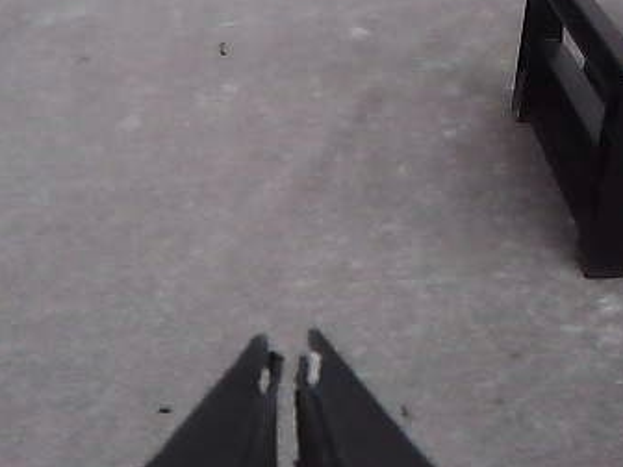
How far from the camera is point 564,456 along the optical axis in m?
0.245

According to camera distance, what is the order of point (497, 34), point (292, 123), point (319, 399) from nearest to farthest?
point (319, 399) → point (292, 123) → point (497, 34)

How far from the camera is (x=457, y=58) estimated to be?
1.437 ft

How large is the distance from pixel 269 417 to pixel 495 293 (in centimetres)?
20.6

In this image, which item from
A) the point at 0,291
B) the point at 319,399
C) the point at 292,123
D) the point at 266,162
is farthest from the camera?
the point at 292,123

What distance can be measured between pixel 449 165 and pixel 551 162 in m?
0.041

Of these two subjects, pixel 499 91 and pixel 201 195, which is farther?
pixel 499 91

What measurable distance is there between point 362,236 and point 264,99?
0.384 feet

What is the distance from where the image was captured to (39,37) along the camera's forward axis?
0.474 metres

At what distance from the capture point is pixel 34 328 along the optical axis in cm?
29.0

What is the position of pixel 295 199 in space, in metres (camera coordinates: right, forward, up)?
(-0.006, 0.344, 0.014)

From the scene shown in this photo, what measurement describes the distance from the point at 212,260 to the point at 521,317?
11.2 centimetres

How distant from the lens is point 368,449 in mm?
93

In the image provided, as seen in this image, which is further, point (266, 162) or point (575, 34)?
point (266, 162)

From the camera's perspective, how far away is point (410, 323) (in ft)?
0.945

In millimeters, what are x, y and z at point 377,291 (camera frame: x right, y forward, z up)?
(23, 300, -20)

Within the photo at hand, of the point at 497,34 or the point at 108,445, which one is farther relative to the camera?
the point at 497,34

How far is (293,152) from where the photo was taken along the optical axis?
37.1 centimetres

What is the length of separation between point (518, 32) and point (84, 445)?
1.061ft

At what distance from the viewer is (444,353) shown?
0.908 feet

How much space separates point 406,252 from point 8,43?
282 mm

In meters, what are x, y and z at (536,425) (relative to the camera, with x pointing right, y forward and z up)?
(0.066, 0.254, -0.056)

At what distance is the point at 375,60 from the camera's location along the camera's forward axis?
43.9 cm
